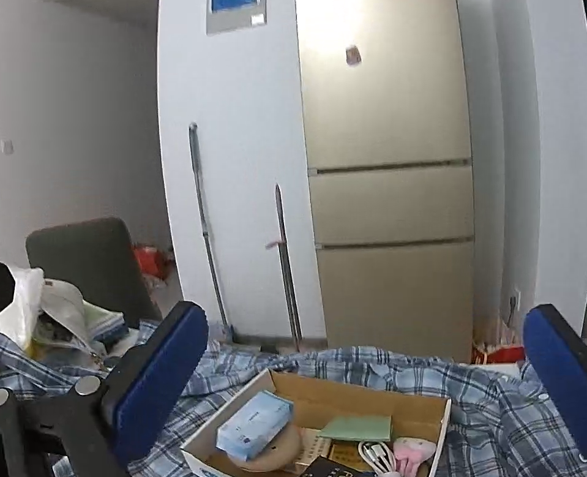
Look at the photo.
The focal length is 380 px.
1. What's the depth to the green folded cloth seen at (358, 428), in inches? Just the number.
14.2
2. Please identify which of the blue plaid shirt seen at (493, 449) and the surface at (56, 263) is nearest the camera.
blue plaid shirt seen at (493, 449)
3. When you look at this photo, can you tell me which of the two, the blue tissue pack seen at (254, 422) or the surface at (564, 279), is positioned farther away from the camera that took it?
surface at (564, 279)
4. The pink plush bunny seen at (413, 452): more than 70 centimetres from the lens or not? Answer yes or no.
no
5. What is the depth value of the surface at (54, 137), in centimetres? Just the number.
238.1
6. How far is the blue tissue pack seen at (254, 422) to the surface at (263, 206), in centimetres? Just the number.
149.6
